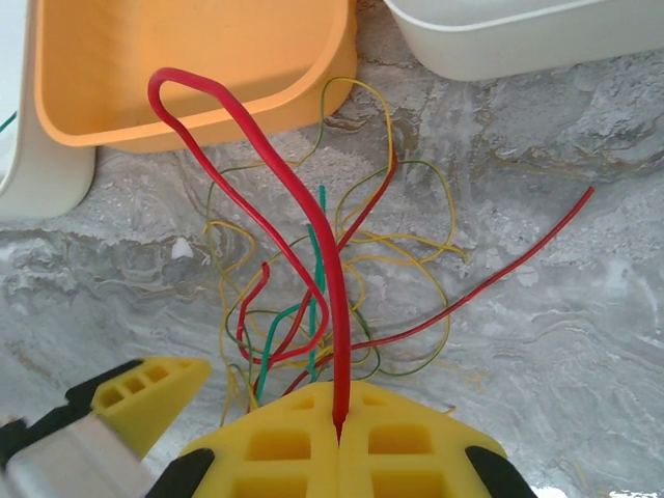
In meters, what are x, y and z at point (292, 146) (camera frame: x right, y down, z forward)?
(-0.031, -0.077, 0.302)

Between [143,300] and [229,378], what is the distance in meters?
0.104

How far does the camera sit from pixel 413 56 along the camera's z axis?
27.5cm

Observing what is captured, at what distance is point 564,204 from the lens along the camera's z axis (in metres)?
0.236

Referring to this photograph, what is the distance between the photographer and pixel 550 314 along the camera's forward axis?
0.234 metres

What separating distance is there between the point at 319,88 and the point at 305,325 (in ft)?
0.513

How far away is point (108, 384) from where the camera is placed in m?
0.201

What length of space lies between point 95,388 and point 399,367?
0.566ft

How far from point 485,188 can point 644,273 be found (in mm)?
97

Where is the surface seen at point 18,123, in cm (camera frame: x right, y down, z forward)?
(-23.1, -9.2, 29.4)

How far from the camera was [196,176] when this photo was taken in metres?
0.331

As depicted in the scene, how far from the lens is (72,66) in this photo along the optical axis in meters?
0.318

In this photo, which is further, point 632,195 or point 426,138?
point 426,138

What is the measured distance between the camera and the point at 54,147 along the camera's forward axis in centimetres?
32.0

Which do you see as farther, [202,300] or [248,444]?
[202,300]

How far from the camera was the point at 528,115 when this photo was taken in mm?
247

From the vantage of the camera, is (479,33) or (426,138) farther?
(426,138)
